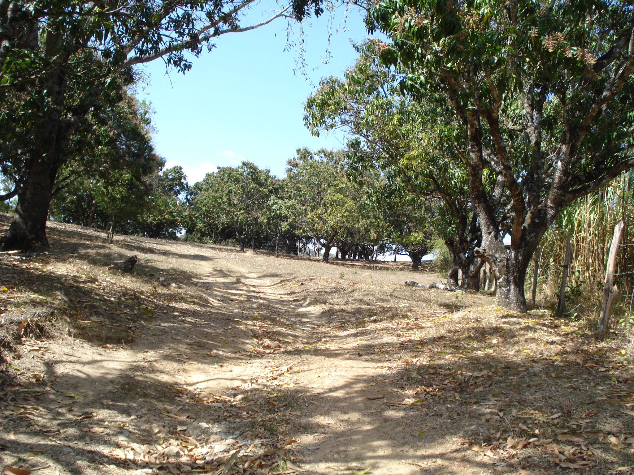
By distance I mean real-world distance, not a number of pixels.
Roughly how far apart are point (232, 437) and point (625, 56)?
30.1 ft

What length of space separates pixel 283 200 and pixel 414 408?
28.6m

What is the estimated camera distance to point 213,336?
7152mm

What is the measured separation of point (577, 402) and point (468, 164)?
557 centimetres

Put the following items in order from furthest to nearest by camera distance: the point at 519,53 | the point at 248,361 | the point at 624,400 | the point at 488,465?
the point at 519,53 > the point at 248,361 > the point at 624,400 > the point at 488,465

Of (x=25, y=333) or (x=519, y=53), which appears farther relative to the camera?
(x=519, y=53)

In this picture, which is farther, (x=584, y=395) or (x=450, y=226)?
(x=450, y=226)

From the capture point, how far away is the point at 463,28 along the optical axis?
6574 mm

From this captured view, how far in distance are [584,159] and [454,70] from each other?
3850 millimetres

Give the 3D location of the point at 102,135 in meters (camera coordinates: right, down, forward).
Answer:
(-6.65, -3.15, 13.10)

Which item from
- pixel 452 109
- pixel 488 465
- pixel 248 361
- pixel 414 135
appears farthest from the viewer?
pixel 414 135

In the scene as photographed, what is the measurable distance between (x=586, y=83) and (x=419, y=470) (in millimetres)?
8217

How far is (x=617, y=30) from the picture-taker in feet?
27.7

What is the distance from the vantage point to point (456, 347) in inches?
251

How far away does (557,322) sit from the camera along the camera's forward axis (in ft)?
24.7

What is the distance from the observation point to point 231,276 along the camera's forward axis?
51.9ft

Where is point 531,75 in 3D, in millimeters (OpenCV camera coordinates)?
(4302, -3253, 8484)

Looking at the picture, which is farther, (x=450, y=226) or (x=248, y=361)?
(x=450, y=226)

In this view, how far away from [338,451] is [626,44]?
8.91 metres

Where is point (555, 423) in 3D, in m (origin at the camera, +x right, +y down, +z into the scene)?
(2.12, 1.65, 3.75)

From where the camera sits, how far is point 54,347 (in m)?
4.88

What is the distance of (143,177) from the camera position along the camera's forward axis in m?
21.6

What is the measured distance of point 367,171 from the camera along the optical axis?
16125 millimetres
